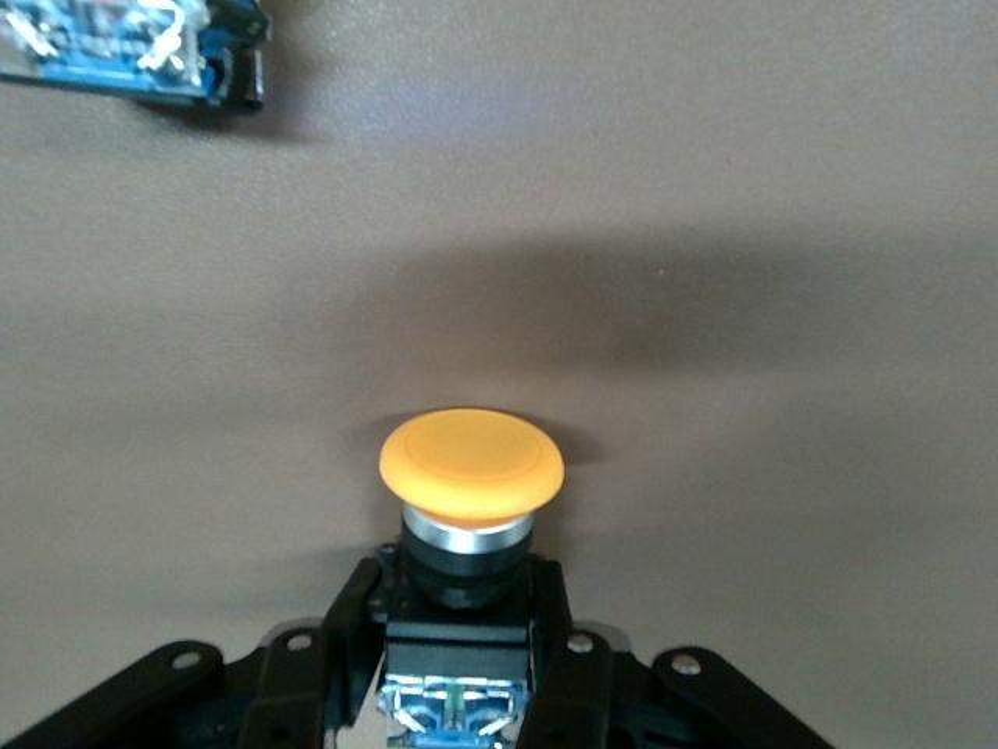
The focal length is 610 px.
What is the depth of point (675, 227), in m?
0.13
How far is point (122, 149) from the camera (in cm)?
12.8
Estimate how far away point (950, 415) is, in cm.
14.4
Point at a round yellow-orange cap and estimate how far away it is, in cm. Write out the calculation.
Location: (476, 467)
Edges: (379, 460), (563, 474)
Apparent size = √((563 - 379)² + (474 - 460)²) = 185 px
Actual size ≈ 3.8 cm
Distance from the camera = focal length × actual size / apparent size = 610 × 3.8 / 185 = 12.5 cm
